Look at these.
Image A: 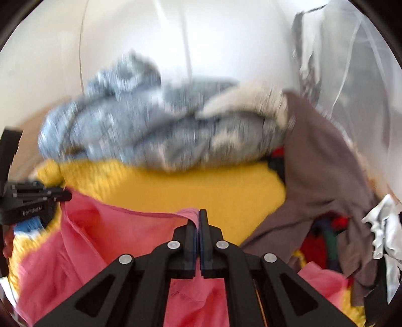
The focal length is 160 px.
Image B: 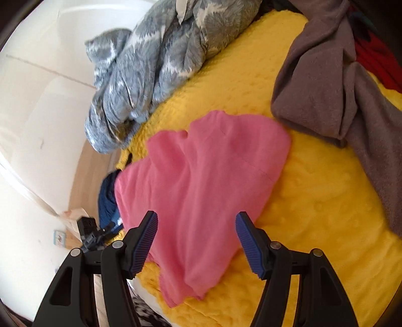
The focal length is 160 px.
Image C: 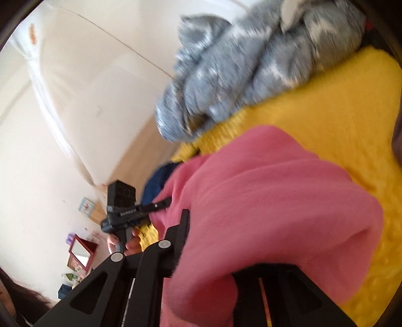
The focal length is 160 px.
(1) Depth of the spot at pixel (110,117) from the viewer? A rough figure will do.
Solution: around 1.19 m
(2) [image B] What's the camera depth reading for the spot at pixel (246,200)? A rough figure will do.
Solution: around 0.14 m
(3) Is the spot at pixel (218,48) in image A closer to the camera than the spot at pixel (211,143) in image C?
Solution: no
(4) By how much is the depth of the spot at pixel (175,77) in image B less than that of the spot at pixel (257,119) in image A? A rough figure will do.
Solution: 0.06 m
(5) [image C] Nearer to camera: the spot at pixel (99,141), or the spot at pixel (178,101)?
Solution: the spot at pixel (178,101)
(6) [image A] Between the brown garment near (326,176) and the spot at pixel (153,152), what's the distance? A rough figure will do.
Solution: around 0.47 m
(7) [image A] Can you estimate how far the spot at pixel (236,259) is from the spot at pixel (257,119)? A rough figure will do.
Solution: around 0.44 m
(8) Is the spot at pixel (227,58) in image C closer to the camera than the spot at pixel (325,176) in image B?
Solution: no
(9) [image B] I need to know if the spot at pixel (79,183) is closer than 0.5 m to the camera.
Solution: no
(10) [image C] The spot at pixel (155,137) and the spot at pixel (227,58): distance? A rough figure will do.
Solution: around 1.13 m
